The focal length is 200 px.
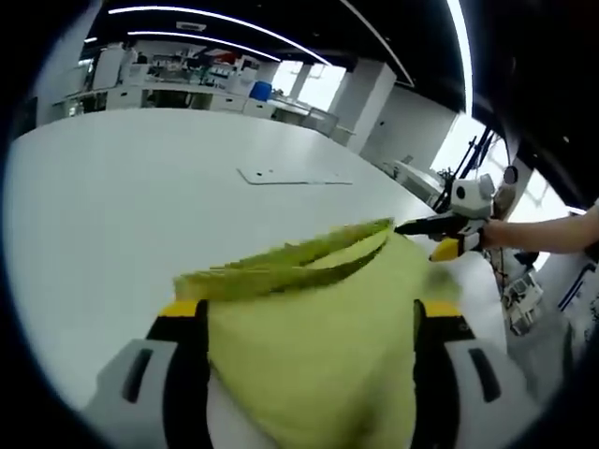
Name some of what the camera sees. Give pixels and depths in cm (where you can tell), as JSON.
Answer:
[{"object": "yellow-green garment", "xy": [309, 346], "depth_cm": 12.8}, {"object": "flat pale sheet", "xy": [295, 177], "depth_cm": 38.3}, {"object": "white desk", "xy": [103, 196]}]

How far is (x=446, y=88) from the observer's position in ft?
9.994

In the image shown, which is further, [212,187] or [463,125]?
[463,125]

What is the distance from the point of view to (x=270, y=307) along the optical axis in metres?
0.147

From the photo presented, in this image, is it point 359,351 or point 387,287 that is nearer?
point 359,351

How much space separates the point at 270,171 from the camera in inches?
14.27

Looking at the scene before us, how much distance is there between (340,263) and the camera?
0.222 metres

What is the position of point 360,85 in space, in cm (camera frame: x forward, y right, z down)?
(371.0, 121.1, -309.8)

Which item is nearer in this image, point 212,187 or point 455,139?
point 212,187

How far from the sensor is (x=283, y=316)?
143 millimetres

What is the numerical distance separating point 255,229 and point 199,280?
97 mm

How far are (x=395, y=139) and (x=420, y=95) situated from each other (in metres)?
1.512

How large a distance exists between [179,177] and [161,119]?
0.377 metres

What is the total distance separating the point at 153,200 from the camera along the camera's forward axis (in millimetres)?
179

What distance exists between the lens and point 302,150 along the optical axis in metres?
0.587

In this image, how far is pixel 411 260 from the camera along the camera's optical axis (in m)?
0.298

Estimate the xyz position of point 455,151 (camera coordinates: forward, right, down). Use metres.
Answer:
(3.604, 3.557, -1.649)

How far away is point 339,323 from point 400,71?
5.381 metres
